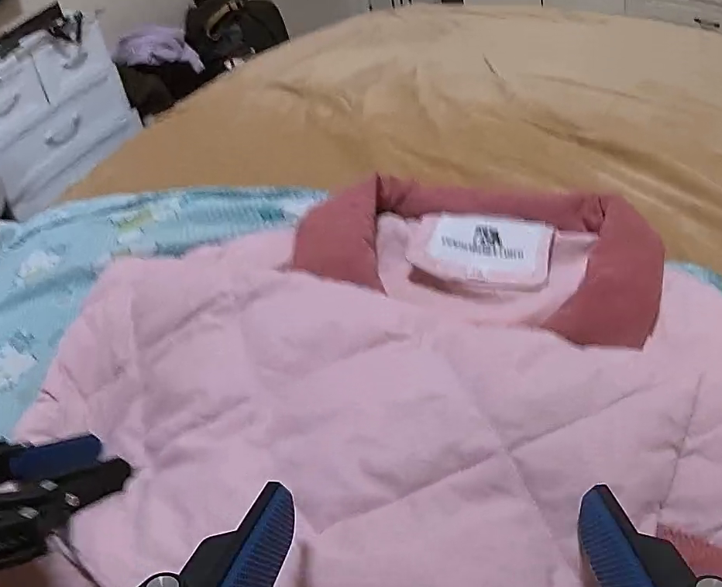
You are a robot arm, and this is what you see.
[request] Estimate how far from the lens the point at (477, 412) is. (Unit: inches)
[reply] Approx. 6.0 inches.
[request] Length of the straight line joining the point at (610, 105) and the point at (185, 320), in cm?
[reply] Approx. 55.4 centimeters.
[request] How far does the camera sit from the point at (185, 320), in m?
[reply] Approx. 0.240 meters.
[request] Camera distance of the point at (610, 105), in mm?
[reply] Approx. 518 millimeters.
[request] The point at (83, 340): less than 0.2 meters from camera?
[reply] No.
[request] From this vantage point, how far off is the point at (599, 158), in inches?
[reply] Approx. 16.0 inches.
